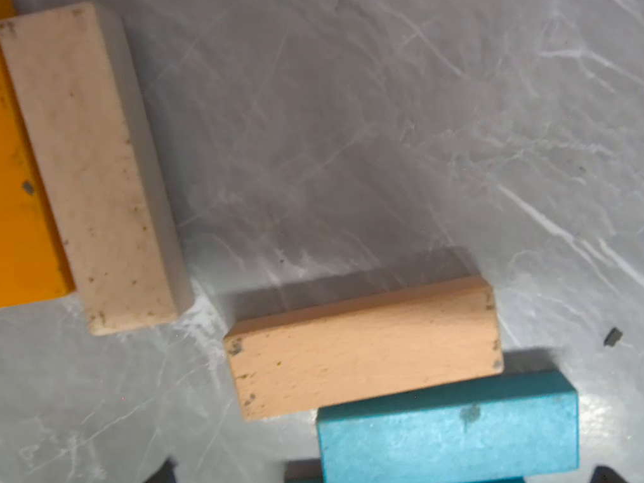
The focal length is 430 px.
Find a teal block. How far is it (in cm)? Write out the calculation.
Location: (495, 427)
Edges: (320, 449), (577, 418)
Apparent size = sqrt((577 - 320)**2 + (449 - 418)**2) = 259 px
Physical size ~ 8.9 cm
Depth = focal length * physical size / apparent size = 430 * 8.9 / 259 = 14.8 cm
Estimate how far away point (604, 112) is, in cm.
14.1
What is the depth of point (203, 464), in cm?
16.2
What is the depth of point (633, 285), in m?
0.153
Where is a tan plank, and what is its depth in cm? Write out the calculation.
Location: (406, 340)
Edges: (232, 374), (497, 322)
Apparent size = sqrt((497 - 232)**2 + (374 - 322)**2) = 270 px
Physical size ~ 8.8 cm
Depth = focal length * physical size / apparent size = 430 * 8.8 / 270 = 14.0 cm
